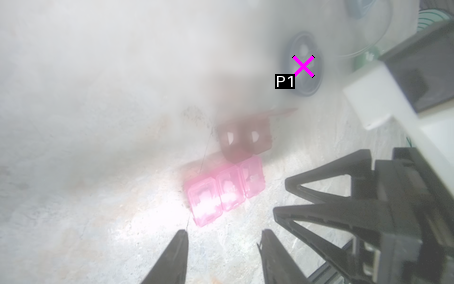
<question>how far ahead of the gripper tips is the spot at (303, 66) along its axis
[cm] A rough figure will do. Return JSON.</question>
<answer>{"result_cm": 17}</answer>
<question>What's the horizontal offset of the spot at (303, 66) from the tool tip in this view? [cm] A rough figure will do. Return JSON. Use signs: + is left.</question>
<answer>{"left_cm": -10}</answer>
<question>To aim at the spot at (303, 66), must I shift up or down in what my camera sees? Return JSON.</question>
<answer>{"result": "up"}</answer>
